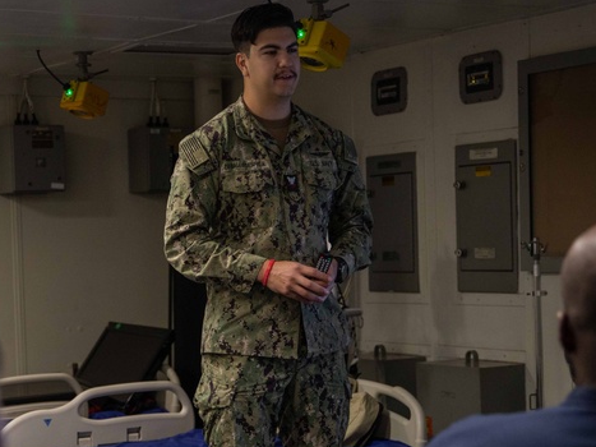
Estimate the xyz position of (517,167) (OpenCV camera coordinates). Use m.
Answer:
(1.09, -0.27, 6.28)

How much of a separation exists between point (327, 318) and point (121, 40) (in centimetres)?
326

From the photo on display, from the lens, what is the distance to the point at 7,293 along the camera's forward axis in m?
7.76

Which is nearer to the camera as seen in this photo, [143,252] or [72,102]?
[72,102]

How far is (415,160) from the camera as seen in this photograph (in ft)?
22.8

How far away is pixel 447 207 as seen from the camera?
6.75 meters

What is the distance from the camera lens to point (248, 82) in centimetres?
375

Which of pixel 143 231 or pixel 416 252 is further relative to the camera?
pixel 143 231

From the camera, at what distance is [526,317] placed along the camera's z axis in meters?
6.24

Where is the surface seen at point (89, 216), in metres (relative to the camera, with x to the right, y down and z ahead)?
(-1.38, -0.05, 8.11)

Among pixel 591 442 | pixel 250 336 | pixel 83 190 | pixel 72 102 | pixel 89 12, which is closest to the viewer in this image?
pixel 591 442

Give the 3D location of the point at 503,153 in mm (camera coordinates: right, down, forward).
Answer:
(1030, -347, 6361)

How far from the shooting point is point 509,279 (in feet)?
20.8

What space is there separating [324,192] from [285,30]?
0.50 m

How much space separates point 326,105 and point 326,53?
95.6 inches

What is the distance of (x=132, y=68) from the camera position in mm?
7696

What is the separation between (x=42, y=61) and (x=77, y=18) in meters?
1.41

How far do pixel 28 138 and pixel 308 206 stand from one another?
4317 millimetres

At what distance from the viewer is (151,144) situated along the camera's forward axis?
804 cm

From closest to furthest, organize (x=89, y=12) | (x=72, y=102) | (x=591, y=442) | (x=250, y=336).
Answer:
(x=591, y=442), (x=250, y=336), (x=89, y=12), (x=72, y=102)

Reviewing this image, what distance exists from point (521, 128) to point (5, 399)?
3.35 meters

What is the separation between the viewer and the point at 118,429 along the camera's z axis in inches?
213
